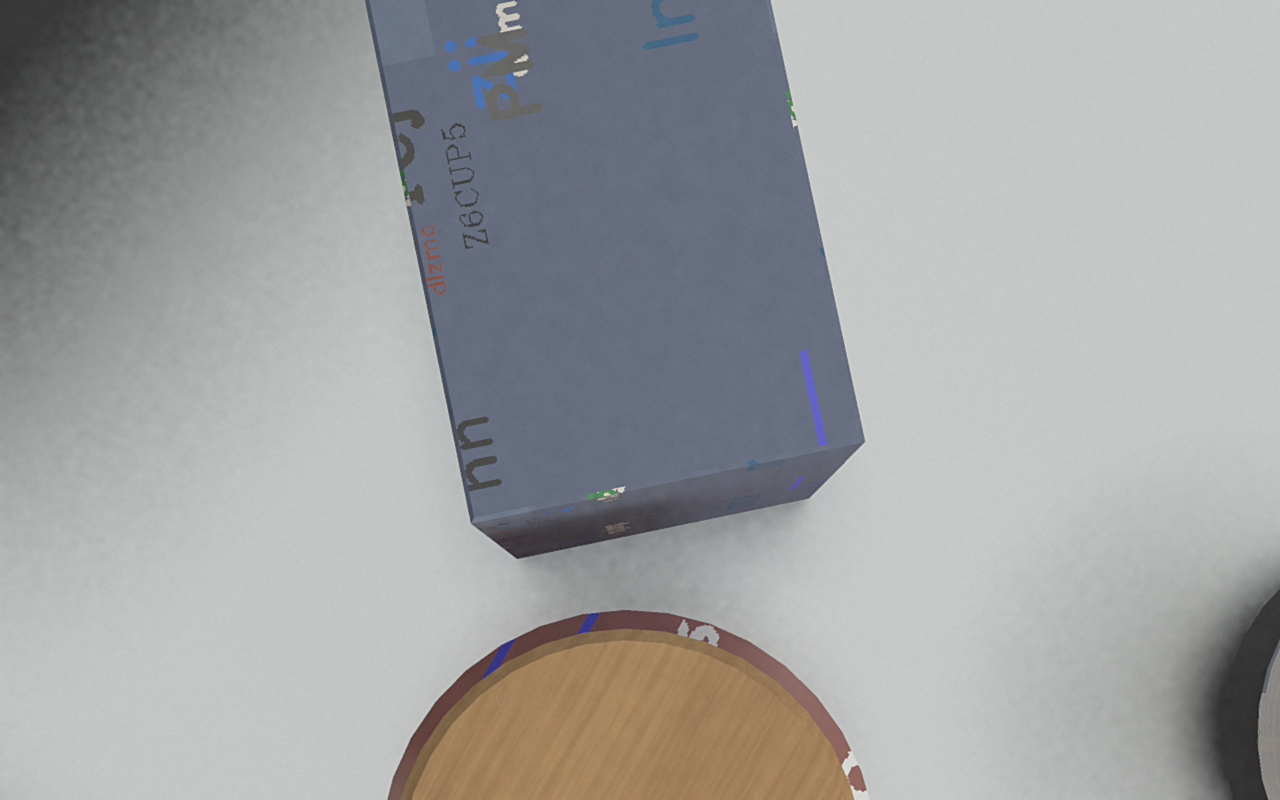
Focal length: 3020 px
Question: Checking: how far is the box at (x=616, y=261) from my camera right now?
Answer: 49.2cm

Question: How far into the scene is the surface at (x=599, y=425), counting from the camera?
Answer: 49.0cm

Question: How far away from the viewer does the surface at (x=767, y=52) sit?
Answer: 49.5cm

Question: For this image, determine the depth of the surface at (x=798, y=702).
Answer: 52.9cm

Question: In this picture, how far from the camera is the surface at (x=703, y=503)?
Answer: 58.5cm

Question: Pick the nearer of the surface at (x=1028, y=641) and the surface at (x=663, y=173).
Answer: the surface at (x=663, y=173)

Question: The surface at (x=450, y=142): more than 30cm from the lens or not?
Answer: yep

